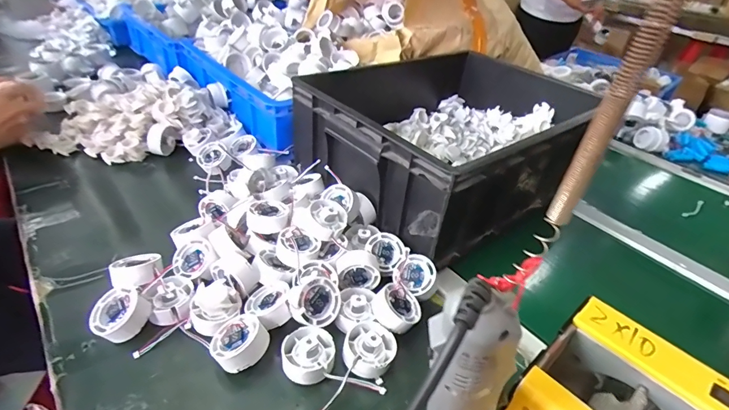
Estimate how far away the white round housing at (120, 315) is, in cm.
43.3
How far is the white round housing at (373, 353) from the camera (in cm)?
43.7
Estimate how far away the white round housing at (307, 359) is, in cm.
43.2
